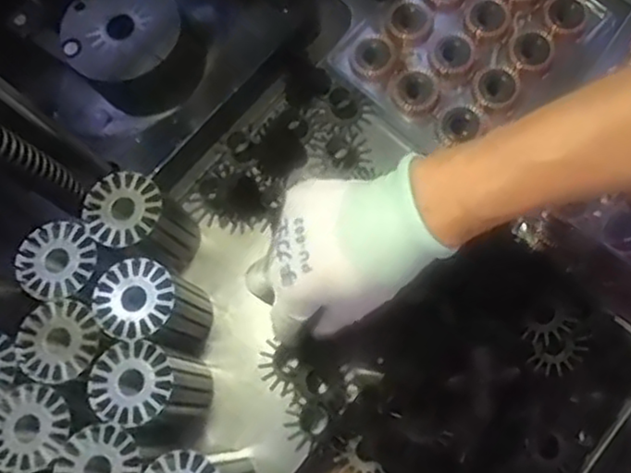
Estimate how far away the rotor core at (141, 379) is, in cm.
45.7
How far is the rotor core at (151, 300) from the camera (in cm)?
47.5
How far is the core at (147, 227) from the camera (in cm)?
49.4
